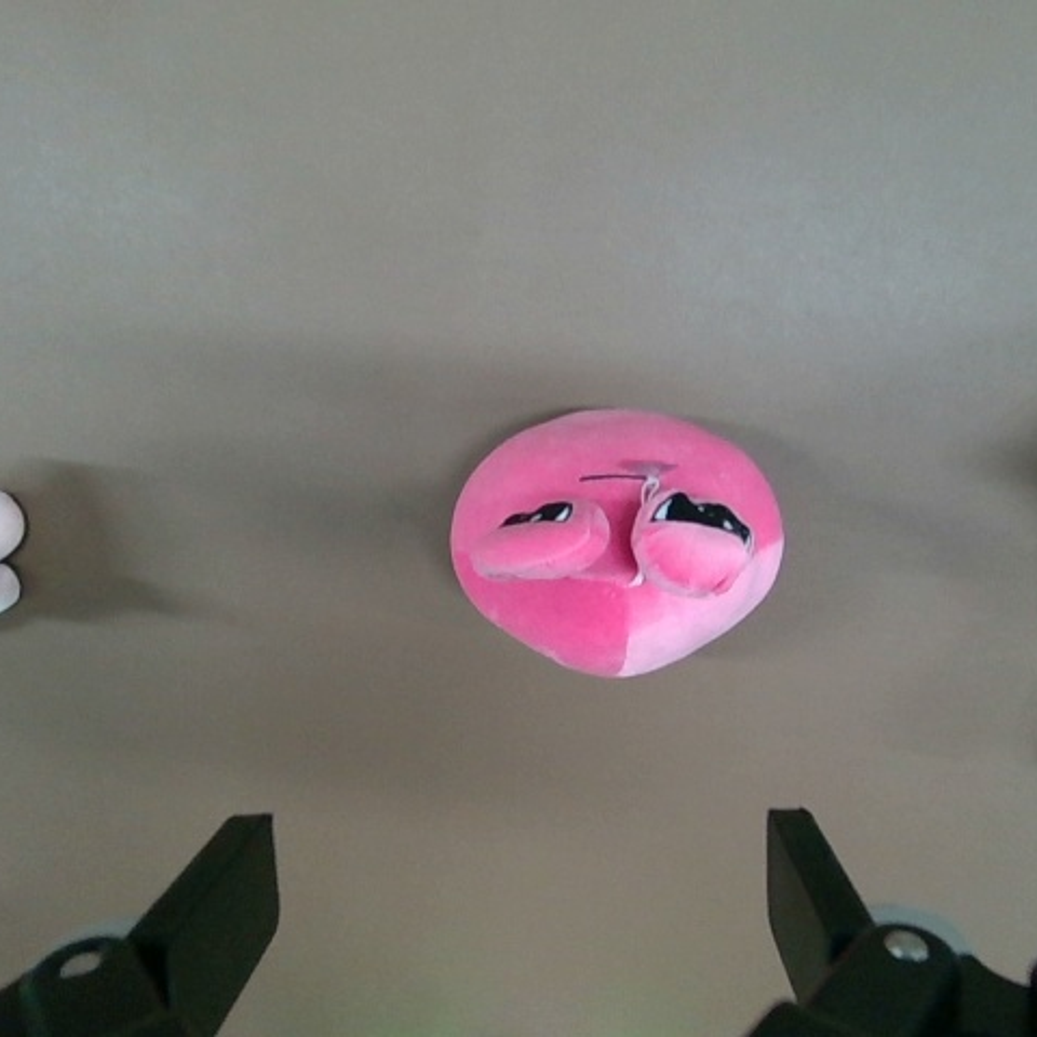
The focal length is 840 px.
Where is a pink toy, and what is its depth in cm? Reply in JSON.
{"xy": [618, 534], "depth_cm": 40.1}
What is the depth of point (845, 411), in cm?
52.3
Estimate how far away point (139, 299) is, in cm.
55.4
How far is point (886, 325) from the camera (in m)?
0.508
